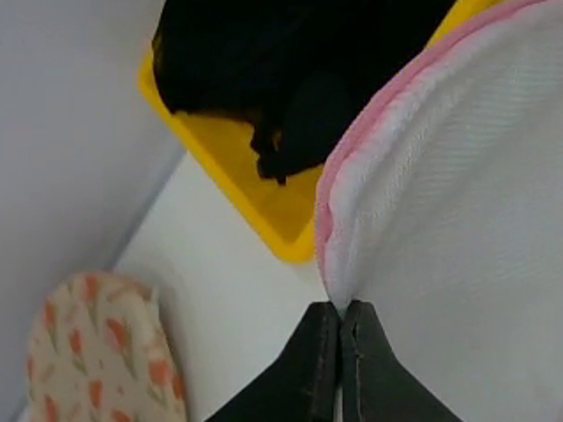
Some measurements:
The camera is separated from point (43, 343) by 61.9 centimeters.
Measured from the camera, point (143, 233) is 63.6 centimeters away.
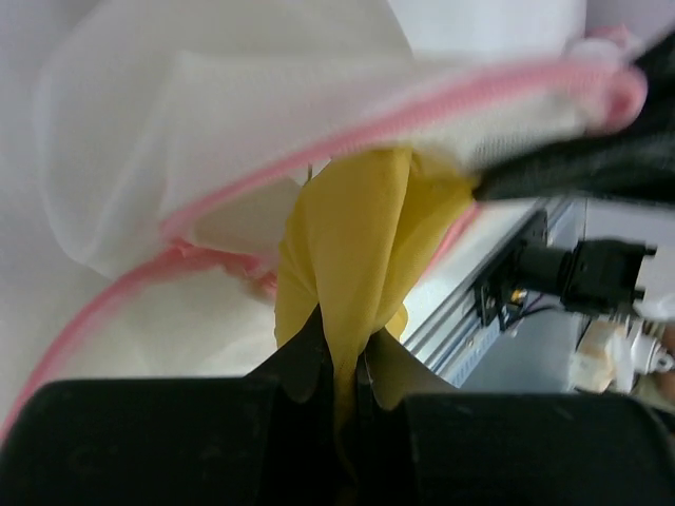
The camera is separated from point (272, 404) by 3.4 centimeters.
Measured from the camera, point (394, 281) is 9.9 centimeters away.
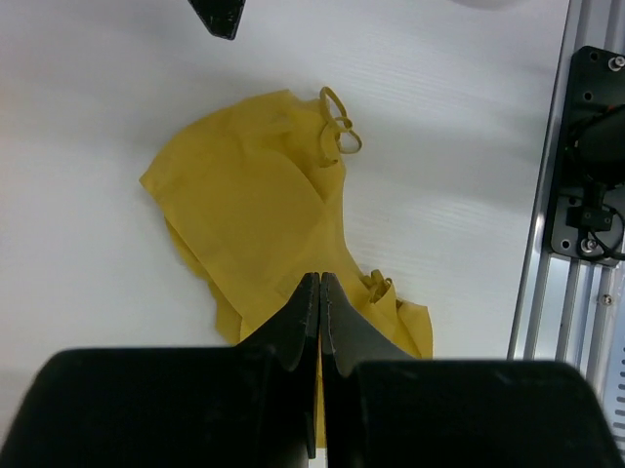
The camera is separated from point (262, 97) by 29.0 centimeters.
Measured from the camera, point (564, 148) is 34.1 centimeters away.
